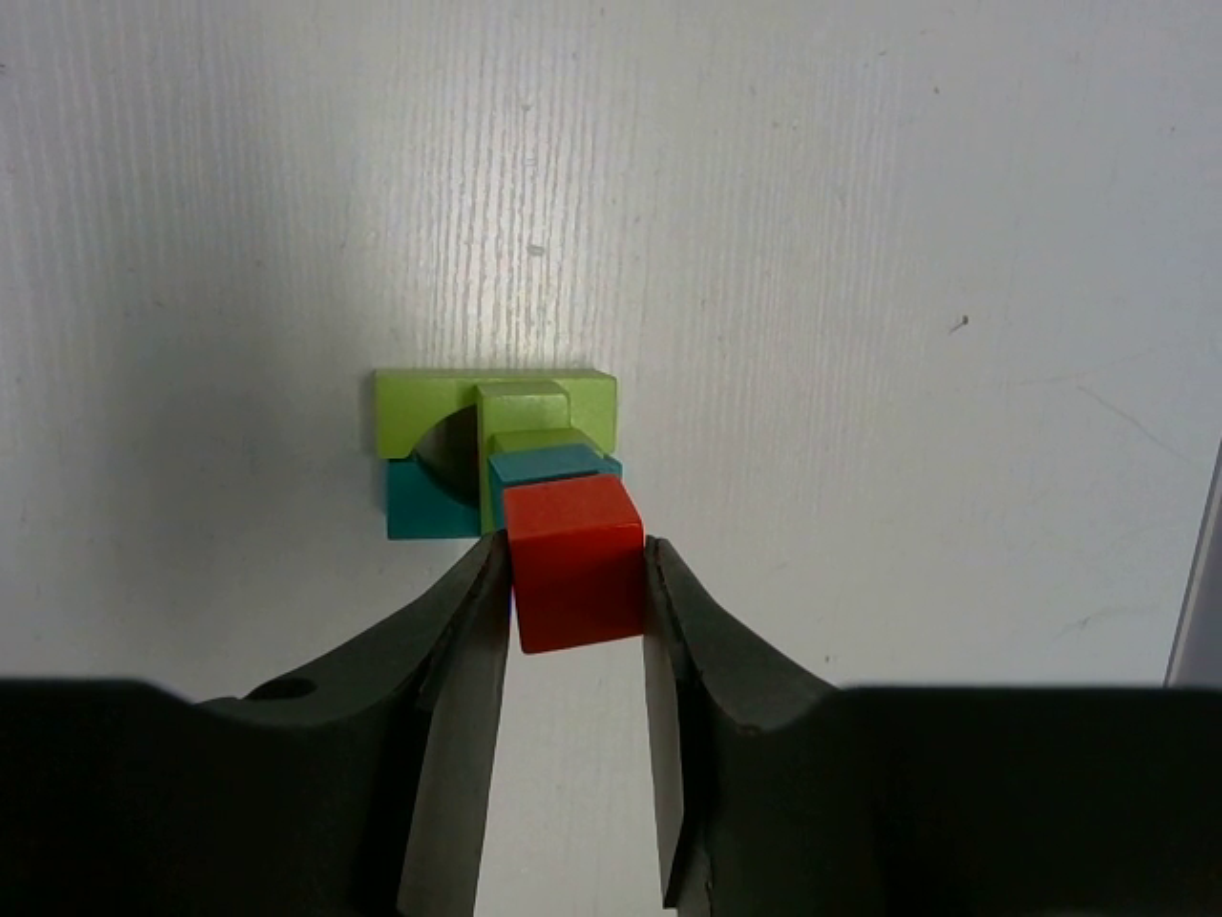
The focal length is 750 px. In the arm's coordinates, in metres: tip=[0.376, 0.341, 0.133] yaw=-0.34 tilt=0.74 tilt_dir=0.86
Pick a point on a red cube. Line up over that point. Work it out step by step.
Red cube: pixel (575, 530)
Going straight down, the gripper lands at: (579, 553)
Error right in the image ≈ -0.004 m
Error up in the image ≈ 0.007 m
Image right, in the arm's axes = (cos(yaw), sin(yaw)) = (cos(-0.34), sin(-0.34)) = (0.943, -0.333)
Image up, in the arm's axes = (-sin(yaw), cos(yaw)) = (0.333, 0.943)
Move = error right × image right + error up × image up = -0.004 × (0.943, -0.333) + 0.007 × (0.333, 0.943) = (-0.001, 0.008) m
Goal = tip + move = (0.376, 0.341) + (-0.001, 0.008) = (0.375, 0.349) m
Length of the move = √((-0.001)² + 0.008²) = 0.008 m
Lined up before moving (within 0.02 m)? 0.008 < 0.02, so yes
